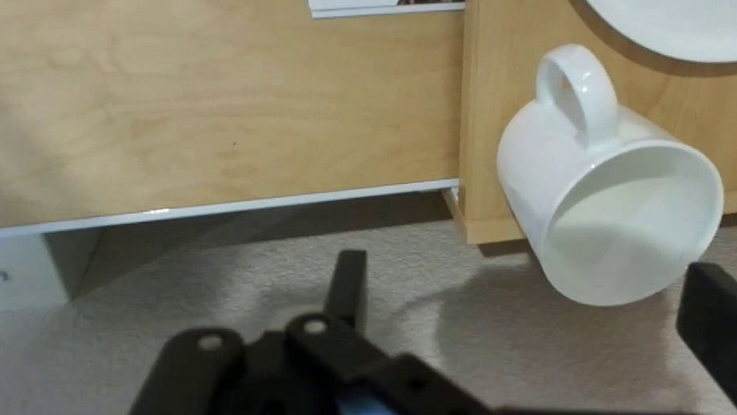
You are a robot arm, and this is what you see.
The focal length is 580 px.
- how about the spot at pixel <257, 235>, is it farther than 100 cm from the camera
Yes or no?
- no
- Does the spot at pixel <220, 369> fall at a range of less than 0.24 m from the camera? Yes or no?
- yes
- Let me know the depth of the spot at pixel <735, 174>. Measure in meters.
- 0.383 m
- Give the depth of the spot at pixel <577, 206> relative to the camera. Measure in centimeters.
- 30.3 cm
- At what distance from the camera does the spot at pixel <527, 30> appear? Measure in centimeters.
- 31.5 cm
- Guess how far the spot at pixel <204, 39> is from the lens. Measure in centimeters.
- 33.1 cm
